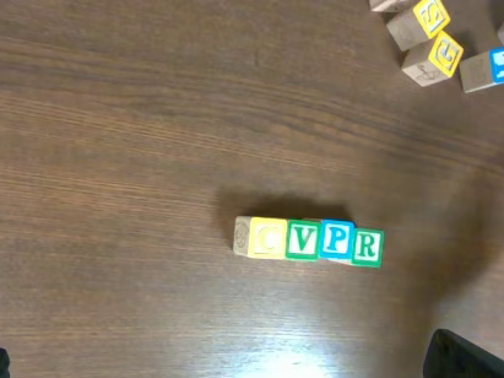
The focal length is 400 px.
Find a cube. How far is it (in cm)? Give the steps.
Pixel: (433, 57)
Endpoints: (418, 45), (450, 76)
Span in the image = sqrt((450 - 418)^2 + (76 - 45)^2) = 45 px
Real span: about 3.9 cm
Depth = focal length * real span / span in the image = 400 * 3.9 / 45 = 34.7 cm
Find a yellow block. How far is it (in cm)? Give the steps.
Pixel: (267, 227)
Endpoints: (266, 257), (269, 218)
Span in the image = sqrt((269 - 266)^2 + (257 - 218)^2) = 39 px
Real span: about 2.9 cm
Depth = focal length * real span / span in the image = 400 * 2.9 / 39 = 29.7 cm
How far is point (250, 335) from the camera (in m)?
0.33
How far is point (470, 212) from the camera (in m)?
0.40
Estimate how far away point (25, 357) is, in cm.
27.6
